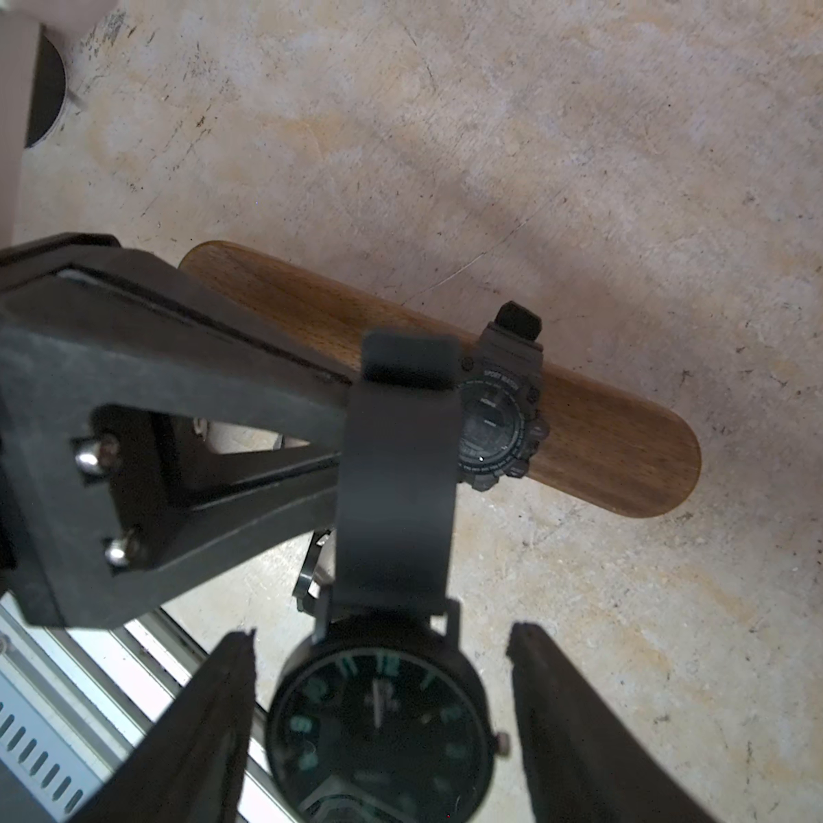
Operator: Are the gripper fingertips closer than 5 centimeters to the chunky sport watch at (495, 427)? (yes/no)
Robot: no
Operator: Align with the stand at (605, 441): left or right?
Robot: right
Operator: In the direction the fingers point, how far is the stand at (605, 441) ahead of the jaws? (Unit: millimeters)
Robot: 113 millimeters
